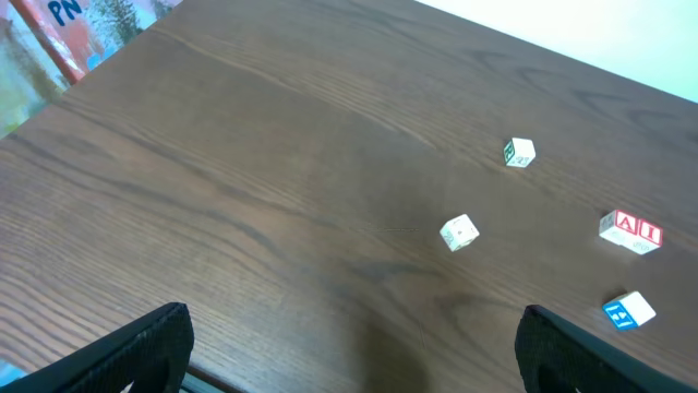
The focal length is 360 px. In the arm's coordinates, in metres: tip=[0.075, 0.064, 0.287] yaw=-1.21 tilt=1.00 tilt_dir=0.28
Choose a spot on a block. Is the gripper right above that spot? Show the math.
Block: pixel (628, 310)
Going straight down, the gripper lands at: (312, 383)
Error right in the image: about 0.349 m
Error up in the image: about 0.076 m
Image right, in the arm's axes = (cos(yaw), sin(yaw)) = (cos(-1.21), sin(-1.21)) = (0.353, -0.936)
Image up, in the arm's axes = (-sin(yaw), cos(yaw)) = (0.936, 0.353)
Move = error right * image right + error up * image up = 0.349 * (0.353, -0.936) + 0.076 * (0.936, 0.353) = (0.194, -0.300) m
Target = tip + move = (0.075, 0.064) + (0.194, -0.300) = (0.269, -0.236) m
Length of the move = sqrt(0.194^2 + (-0.300)^2) = 0.357 m
Lined up (within 0.02 m)? 0.357 >= 0.02, so no
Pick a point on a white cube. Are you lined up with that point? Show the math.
White cube: pixel (459, 233)
Going straight down, the gripper lands at: (312, 383)
Error right in the image: about 0.165 m
Error up in the image: about 0.162 m
Image right, in the arm's axes = (cos(yaw), sin(yaw)) = (cos(-1.21), sin(-1.21)) = (0.353, -0.936)
Image up, in the arm's axes = (-sin(yaw), cos(yaw)) = (0.936, 0.353)
Move = error right * image right + error up * image up = 0.165 * (0.353, -0.936) + 0.162 * (0.936, 0.353) = (0.210, -0.097) m
Target = tip + move = (0.075, 0.064) + (0.210, -0.097) = (0.285, -0.033) m
Length of the move = sqrt(0.210^2 + (-0.097)^2) = 0.231 m
Lined up (within 0.02 m)? 0.231 >= 0.02, so no
